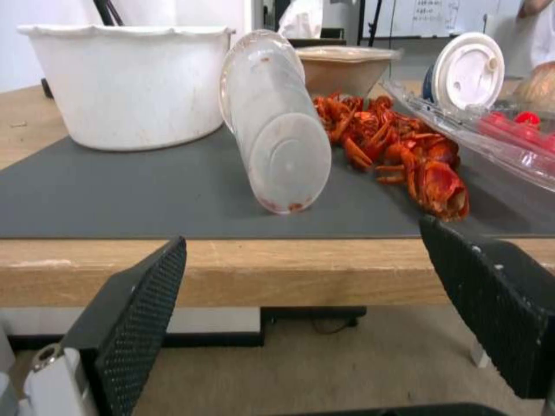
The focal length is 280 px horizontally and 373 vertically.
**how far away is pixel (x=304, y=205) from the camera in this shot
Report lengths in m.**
0.200

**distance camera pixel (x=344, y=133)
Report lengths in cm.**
29.5

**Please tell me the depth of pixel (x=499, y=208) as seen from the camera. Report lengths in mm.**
206

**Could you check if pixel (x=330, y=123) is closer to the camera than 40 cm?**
Yes

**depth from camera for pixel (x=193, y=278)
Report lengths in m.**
0.159

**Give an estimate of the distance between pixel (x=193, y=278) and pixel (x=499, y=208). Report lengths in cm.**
22.0

